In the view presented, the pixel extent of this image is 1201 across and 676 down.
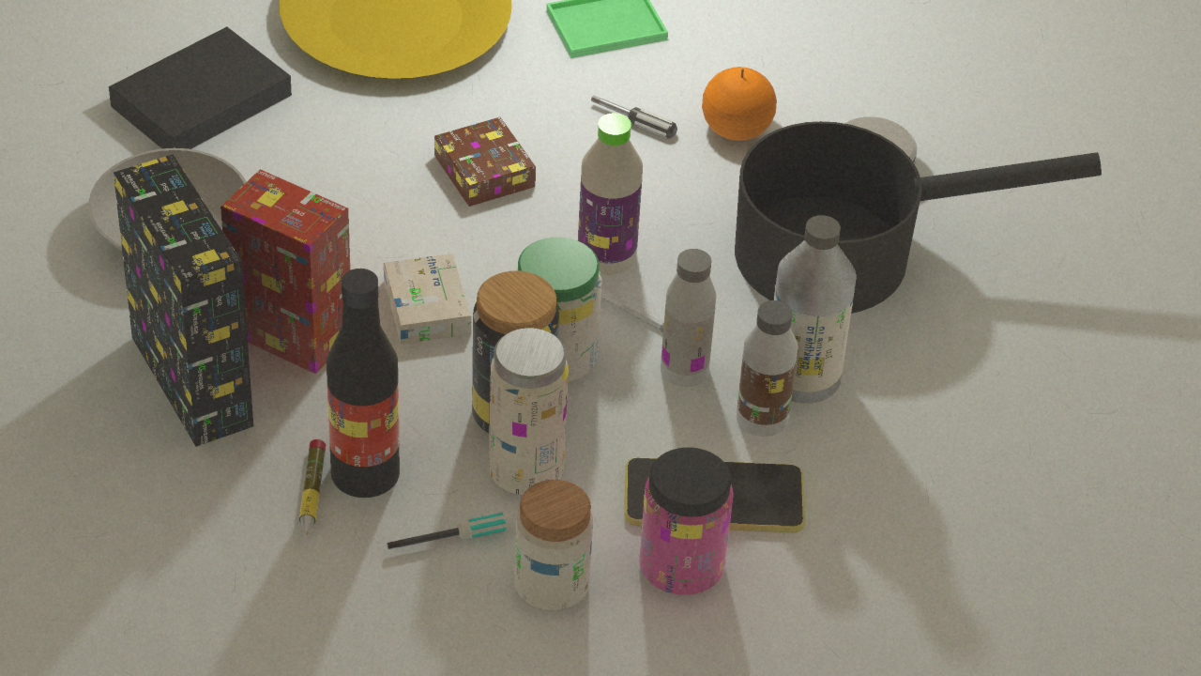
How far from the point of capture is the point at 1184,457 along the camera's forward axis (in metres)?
2.418

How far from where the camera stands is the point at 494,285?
2327 millimetres

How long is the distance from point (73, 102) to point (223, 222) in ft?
1.304

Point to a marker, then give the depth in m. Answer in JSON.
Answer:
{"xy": [311, 484], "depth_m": 2.332}

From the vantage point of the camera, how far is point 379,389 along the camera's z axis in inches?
88.75

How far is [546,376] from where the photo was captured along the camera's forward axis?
2.250m

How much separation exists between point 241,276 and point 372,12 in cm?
62.1

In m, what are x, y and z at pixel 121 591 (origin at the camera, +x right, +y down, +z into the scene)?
(-0.400, 0.211, 2.259)

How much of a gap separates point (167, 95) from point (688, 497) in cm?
77.5

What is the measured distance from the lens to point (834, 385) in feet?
8.027

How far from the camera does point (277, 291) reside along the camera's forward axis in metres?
2.398

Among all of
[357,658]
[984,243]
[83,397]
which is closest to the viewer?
[357,658]

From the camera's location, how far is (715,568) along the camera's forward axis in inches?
89.19

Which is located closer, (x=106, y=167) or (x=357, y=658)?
(x=357, y=658)

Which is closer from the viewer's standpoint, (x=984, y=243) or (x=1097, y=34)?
(x=984, y=243)

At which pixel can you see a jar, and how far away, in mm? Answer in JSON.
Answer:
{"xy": [527, 409], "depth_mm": 2270}

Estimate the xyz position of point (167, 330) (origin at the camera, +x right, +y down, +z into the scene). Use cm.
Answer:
(-37.3, -0.7, 233.1)

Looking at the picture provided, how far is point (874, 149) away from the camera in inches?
101.52

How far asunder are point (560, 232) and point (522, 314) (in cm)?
30.3
